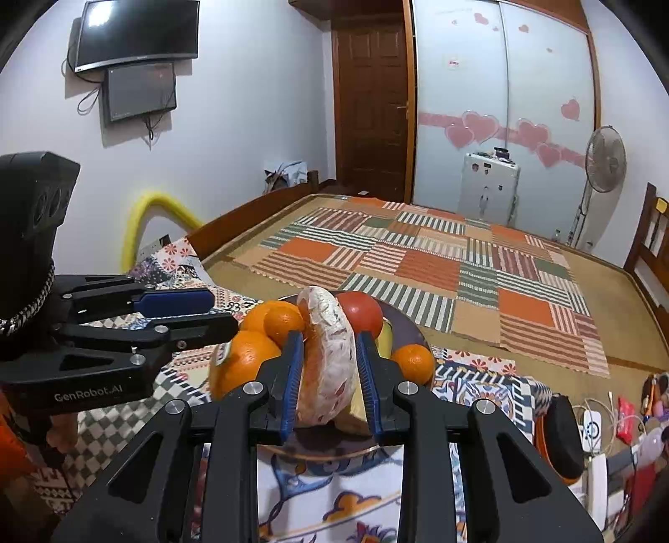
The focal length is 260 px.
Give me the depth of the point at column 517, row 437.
The depth is 4.7 centimeters.
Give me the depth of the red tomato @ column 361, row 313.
The depth is 19.0 centimeters.
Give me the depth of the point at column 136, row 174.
The depth is 95.7 centimeters.
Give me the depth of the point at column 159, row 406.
The depth is 19.3 centimeters.
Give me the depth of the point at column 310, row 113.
The depth is 218.8 centimeters.
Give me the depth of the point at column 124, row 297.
The depth is 13.3 centimeters.
